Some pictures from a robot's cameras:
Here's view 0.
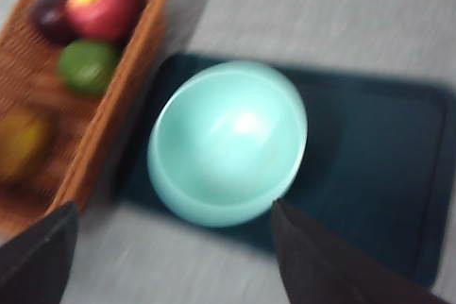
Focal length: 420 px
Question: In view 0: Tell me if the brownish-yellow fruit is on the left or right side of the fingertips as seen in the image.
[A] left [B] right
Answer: A

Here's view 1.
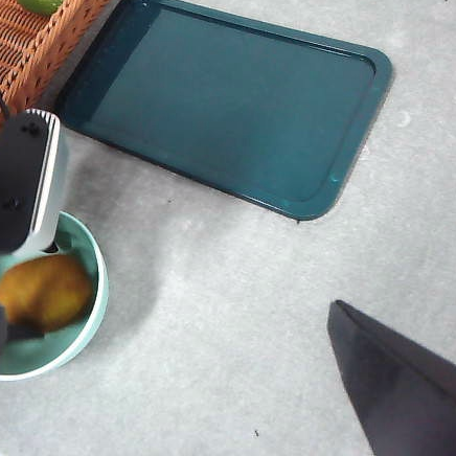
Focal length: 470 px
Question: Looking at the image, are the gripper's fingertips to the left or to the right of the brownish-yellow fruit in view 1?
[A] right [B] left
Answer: A

